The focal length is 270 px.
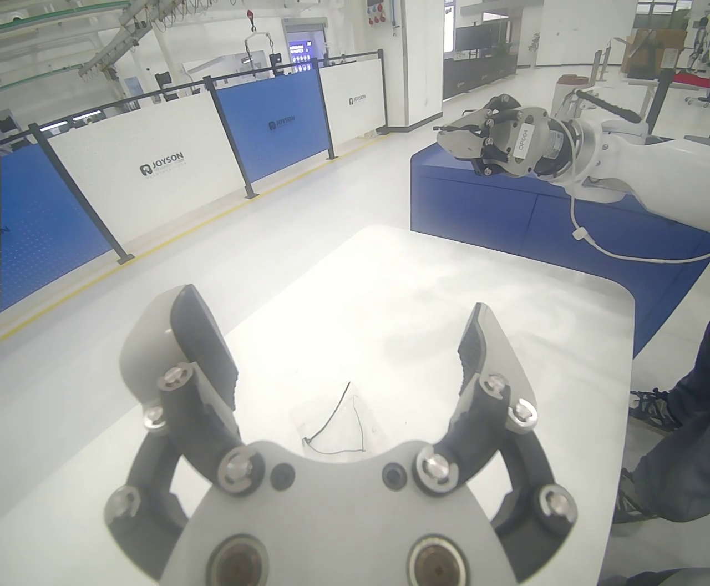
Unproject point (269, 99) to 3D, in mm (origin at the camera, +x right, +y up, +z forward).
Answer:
(-845, 2169, 2901)

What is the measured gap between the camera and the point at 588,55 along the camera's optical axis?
392.6cm

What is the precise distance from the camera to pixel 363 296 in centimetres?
54.7

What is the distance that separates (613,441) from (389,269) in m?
0.443

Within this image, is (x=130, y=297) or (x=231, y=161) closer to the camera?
(x=130, y=297)

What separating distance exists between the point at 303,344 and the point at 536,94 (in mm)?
5841

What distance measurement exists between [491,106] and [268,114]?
11.123ft

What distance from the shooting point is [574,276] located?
490 mm

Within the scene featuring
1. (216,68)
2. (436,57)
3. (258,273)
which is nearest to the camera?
(258,273)

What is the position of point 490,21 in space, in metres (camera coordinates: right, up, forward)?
(2.579, 4.795, 4.278)

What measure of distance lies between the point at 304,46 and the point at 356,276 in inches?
200.80

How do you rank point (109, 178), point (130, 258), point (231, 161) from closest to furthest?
point (109, 178) < point (130, 258) < point (231, 161)

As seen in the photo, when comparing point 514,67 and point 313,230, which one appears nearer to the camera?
point 313,230

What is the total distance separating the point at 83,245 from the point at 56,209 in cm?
33.9

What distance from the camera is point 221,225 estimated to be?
2667 millimetres

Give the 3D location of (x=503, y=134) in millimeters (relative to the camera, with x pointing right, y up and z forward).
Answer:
(175, 176, 284)

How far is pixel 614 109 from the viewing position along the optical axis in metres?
0.255

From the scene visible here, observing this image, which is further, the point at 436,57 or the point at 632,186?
the point at 436,57

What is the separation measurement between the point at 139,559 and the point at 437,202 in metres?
0.768

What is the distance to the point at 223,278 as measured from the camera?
1.910m

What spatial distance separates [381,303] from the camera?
0.522m

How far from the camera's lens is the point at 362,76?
12.260 feet

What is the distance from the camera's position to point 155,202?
2482mm
